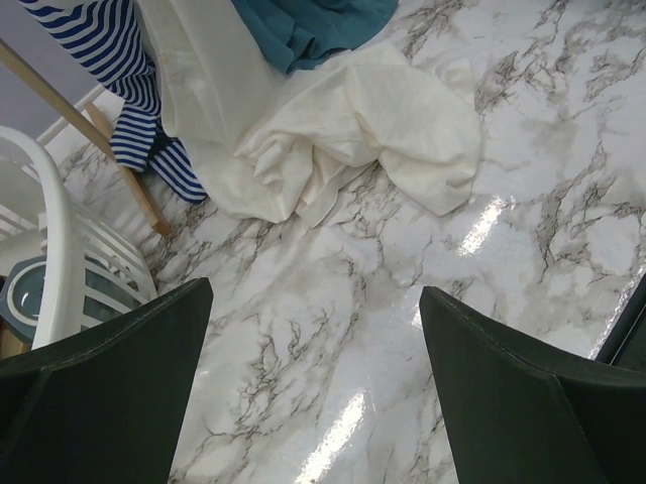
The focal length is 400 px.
how far do the fingers have to go forward to get to the brighter blue garment at x=297, y=34
Reply in plain English. Ignoring sideways offset, the brighter blue garment at x=297, y=34 is ahead of the fingertips along the tool axis by 0.424 meters.
Give me the side offset to the brighter blue garment at x=297, y=34, measured from the fingertips. Reply in plain English. To be in line with the brighter blue garment at x=297, y=34, the fingertips should slide 0.028 meters left.
